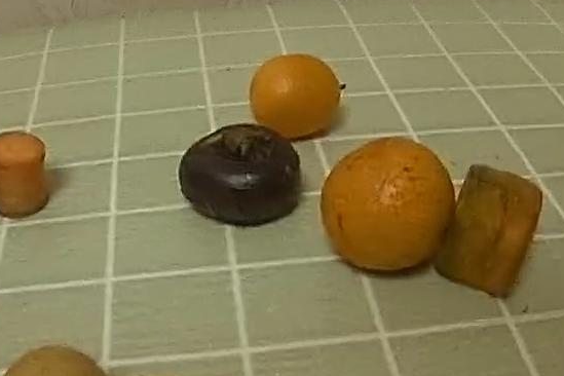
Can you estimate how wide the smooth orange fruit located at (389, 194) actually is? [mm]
37mm.
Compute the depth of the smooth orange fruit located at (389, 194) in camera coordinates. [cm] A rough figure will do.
20cm.
